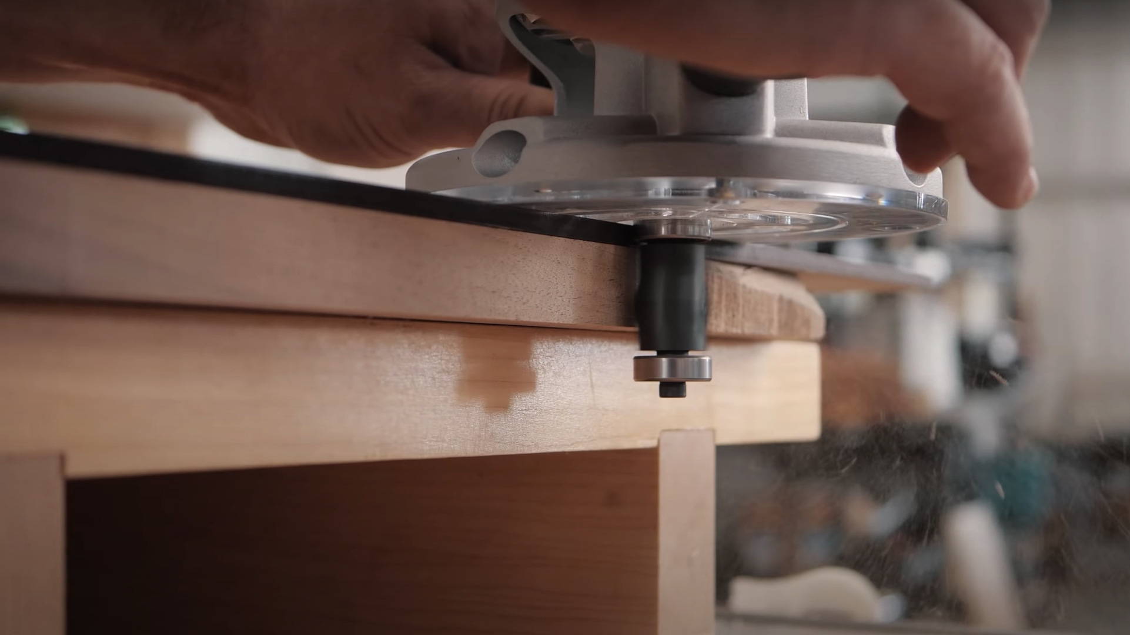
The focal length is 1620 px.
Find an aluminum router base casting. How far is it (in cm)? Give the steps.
Pixel: (697, 175)
Opposite edges: (417, 161), (941, 198)
Size in the image = √((941 - 417)² + (198 - 161)²) = 525 px
Actual size ≈ 14.2 cm
Depth = focal length · actual size / size in the image = 1620 · 14.2 / 525 = 43.8 cm
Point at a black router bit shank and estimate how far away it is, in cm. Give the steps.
Pixel: (672, 311)
Opposite edges: (670, 239), (675, 397)
Size in the image = √((675 - 670)² + (397 - 239)²) = 158 px
Actual size ≈ 4.8 cm
Depth = focal length · actual size / size in the image = 1620 · 4.8 / 158 = 49.2 cm
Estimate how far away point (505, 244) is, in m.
0.450
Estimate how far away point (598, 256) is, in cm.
48.2
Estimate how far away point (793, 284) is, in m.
0.606
